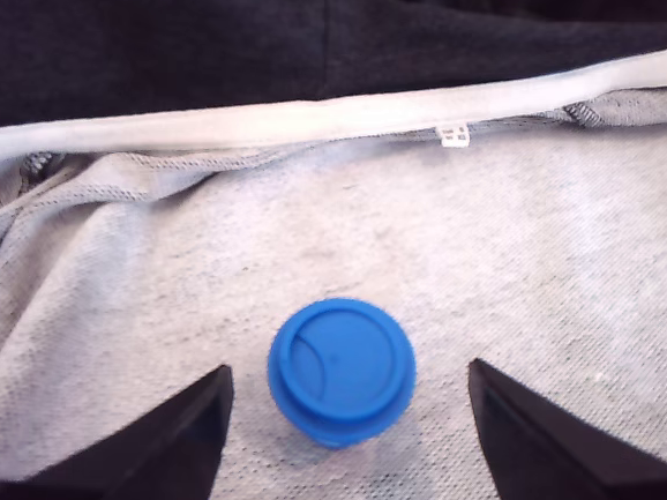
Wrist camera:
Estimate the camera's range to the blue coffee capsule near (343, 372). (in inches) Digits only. 5.1
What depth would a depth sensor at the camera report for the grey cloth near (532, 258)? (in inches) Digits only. 7.7
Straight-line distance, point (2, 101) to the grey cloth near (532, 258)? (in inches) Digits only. 7.4
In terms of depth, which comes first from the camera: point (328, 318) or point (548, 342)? point (328, 318)
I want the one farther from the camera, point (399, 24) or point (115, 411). point (399, 24)
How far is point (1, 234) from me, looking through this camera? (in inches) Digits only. 6.7
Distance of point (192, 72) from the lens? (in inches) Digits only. 6.9
